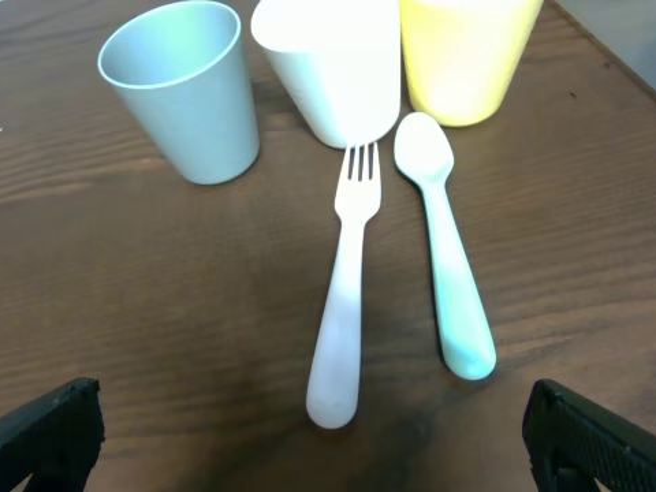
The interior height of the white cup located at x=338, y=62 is 2.8 inches.
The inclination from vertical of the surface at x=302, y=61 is 13°.
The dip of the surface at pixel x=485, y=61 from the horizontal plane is 79°.
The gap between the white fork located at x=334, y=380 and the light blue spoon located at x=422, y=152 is 0.4 inches.
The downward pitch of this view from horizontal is 55°.
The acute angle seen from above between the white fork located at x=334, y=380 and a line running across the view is 81°.
